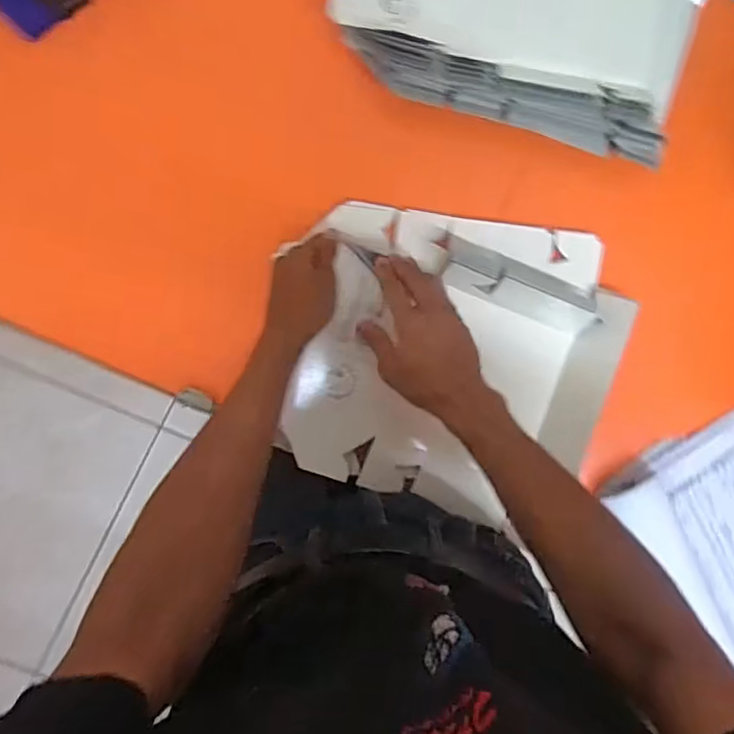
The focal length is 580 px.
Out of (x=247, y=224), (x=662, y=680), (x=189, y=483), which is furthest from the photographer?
(x=247, y=224)

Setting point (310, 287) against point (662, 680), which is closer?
point (662, 680)

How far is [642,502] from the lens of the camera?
0.641 metres

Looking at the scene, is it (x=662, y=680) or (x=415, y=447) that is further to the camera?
(x=415, y=447)

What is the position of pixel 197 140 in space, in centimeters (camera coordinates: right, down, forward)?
(-23.0, -32.0, 81.5)

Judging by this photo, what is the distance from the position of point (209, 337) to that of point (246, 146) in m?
0.298

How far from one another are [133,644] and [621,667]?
303 mm

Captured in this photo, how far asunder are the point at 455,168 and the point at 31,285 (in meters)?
0.669

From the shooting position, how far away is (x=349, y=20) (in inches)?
21.64

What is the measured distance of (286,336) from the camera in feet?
1.753

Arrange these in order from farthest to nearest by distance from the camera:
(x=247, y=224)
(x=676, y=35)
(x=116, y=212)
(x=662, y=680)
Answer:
(x=247, y=224), (x=116, y=212), (x=676, y=35), (x=662, y=680)

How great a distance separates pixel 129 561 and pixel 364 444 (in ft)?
0.839

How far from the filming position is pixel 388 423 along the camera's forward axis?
2.068ft

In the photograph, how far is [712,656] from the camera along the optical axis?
36.7cm

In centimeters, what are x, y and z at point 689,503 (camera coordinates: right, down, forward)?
(38.2, 15.8, 65.7)

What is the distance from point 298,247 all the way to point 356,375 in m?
0.143

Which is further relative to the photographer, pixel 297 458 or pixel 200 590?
pixel 297 458

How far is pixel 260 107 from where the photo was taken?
0.835 meters

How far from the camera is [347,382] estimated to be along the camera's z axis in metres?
0.616

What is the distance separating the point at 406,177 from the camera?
1.051 meters

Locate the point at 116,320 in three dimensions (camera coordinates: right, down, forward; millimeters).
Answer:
(-339, -74, 869)

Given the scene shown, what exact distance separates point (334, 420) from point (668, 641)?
1.164 feet

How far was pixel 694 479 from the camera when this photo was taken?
2.152 ft
